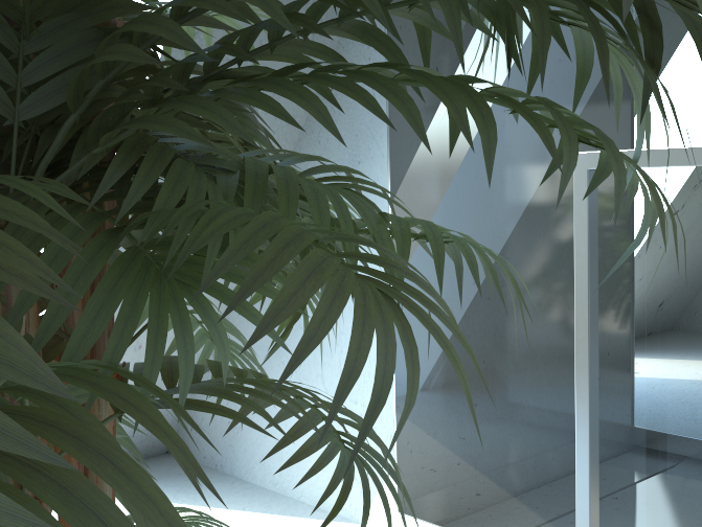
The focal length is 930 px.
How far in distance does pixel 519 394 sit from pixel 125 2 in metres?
1.40

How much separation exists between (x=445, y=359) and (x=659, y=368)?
0.51 metres

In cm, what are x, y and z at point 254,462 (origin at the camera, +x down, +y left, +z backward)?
(55, 26, -256)

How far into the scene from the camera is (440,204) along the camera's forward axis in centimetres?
196

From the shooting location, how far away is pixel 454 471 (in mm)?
1989

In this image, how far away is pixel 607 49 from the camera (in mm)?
476

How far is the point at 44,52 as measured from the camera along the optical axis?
557 mm

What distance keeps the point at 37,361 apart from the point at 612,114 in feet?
4.81

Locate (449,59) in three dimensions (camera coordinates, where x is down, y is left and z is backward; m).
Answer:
(-0.42, -0.20, -1.91)

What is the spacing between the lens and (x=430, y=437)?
204 cm

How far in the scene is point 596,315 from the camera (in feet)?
5.13

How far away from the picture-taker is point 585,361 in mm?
1559

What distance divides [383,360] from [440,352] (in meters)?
1.64

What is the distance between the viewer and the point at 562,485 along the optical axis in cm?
177

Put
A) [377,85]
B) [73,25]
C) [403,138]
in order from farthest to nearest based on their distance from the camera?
[403,138], [73,25], [377,85]

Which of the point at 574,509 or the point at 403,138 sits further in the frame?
the point at 403,138

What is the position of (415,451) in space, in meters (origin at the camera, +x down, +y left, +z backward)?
(0.42, -0.15, -2.08)

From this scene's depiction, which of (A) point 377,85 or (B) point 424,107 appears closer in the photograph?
(A) point 377,85

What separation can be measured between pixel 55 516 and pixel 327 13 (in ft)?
4.64

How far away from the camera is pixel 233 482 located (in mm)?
2588

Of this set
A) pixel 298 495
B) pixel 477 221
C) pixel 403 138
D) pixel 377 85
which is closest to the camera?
pixel 377 85

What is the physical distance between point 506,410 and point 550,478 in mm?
159

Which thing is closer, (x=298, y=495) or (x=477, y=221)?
(x=477, y=221)
